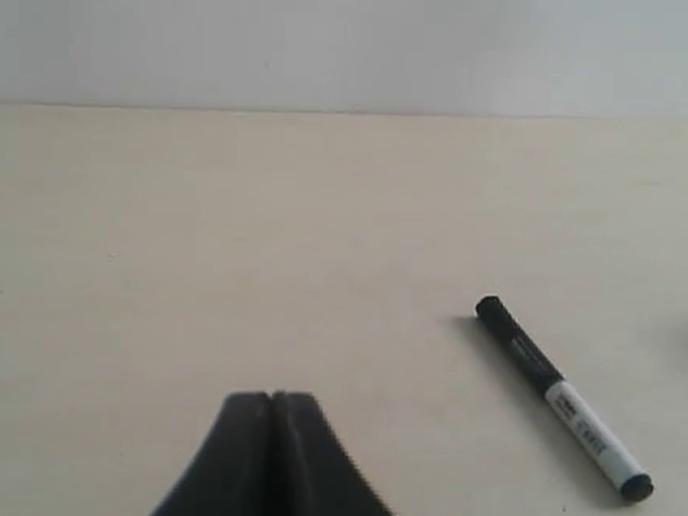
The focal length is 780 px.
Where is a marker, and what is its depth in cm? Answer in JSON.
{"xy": [600, 443], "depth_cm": 38.1}
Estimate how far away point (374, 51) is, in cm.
70.2
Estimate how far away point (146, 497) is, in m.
0.331
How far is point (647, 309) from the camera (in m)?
0.507
